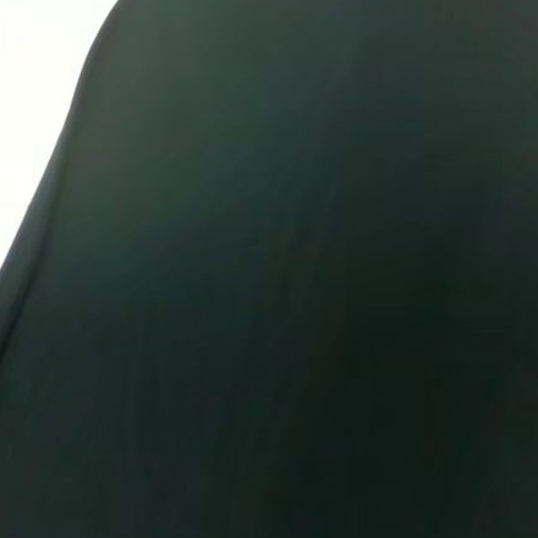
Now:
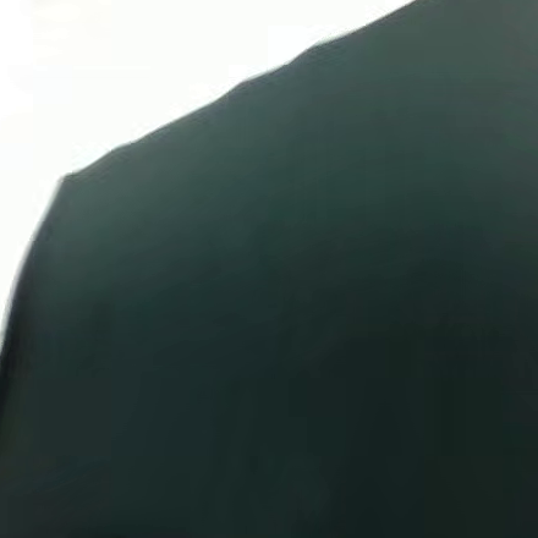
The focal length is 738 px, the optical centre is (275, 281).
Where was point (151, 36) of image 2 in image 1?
out of view
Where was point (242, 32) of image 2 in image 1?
out of view
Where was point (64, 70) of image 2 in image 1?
out of view
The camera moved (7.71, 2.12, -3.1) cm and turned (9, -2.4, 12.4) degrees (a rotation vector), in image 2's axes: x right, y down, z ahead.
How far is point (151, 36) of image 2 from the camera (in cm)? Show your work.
Same point in image 1: out of view, so can't triangulate
Depth ≈ 76.4 cm
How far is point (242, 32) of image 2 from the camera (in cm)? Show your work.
Same point in image 1: out of view, so can't triangulate
Depth ≈ 63.9 cm
